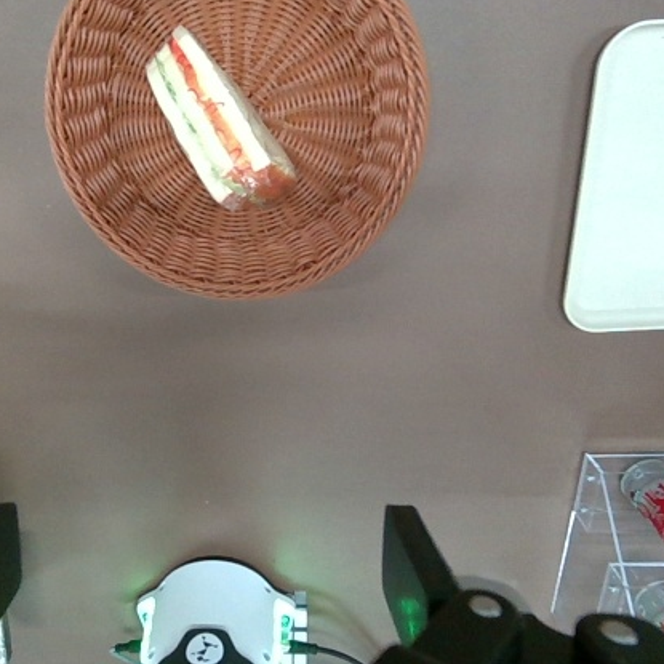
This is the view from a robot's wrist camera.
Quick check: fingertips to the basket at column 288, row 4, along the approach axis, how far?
roughly 358 mm
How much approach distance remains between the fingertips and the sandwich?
roughly 277 mm
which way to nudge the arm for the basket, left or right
right
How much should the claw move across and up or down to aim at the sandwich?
right by 5 mm and up by 113 mm
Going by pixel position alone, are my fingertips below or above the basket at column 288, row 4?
below
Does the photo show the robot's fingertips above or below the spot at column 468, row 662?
above
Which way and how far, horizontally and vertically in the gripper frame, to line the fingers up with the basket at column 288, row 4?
right by 42 mm and up by 237 mm
